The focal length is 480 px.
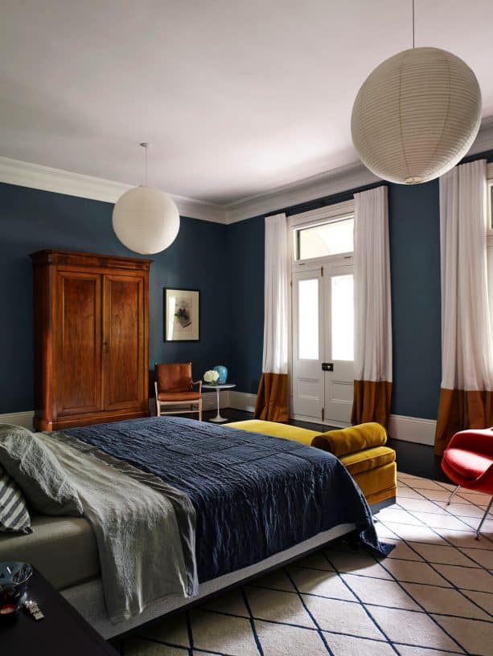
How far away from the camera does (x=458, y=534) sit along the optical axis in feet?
9.49

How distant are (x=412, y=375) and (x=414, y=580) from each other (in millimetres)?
2990

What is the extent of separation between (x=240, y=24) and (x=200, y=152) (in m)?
2.16

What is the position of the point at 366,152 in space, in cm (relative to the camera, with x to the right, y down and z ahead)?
(54, -80, 217)

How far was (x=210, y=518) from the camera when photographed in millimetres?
2008

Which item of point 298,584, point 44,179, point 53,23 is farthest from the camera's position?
point 44,179

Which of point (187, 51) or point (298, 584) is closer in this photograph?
point (298, 584)

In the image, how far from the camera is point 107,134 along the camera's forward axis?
15.2ft

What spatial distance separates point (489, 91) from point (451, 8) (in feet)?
4.09

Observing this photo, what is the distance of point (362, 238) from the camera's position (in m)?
5.53

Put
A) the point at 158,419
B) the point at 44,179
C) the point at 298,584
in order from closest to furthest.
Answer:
the point at 298,584
the point at 158,419
the point at 44,179

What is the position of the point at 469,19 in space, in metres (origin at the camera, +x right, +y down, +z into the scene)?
(1.42, -1.96, 3.04)

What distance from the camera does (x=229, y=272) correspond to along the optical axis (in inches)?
298

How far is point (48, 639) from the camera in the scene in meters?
1.14

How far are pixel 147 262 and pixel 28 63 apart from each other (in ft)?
8.81

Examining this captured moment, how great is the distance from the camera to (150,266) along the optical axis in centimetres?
666

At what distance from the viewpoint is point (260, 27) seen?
10.1ft

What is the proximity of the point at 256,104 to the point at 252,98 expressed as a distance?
0.39 ft

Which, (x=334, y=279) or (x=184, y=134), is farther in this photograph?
(x=334, y=279)

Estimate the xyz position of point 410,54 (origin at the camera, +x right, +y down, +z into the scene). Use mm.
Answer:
(677, -1132, 1974)

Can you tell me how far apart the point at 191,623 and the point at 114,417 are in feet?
12.2

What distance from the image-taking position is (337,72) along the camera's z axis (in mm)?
3643

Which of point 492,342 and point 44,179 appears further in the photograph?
point 44,179
